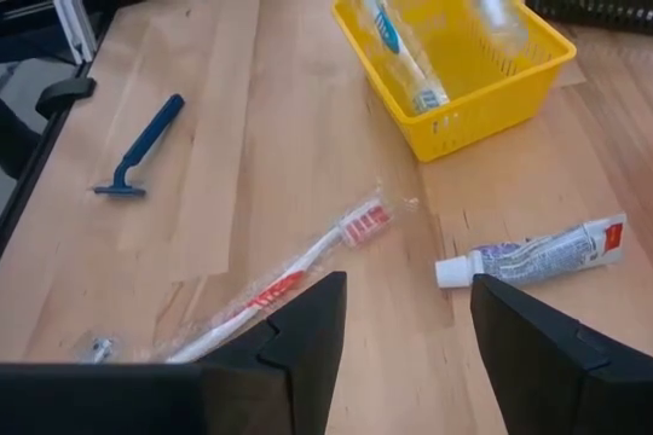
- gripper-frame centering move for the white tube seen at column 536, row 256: 71mm right, 35mm down
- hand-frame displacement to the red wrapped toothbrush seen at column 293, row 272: 66mm left, 63mm down, 126mm forward
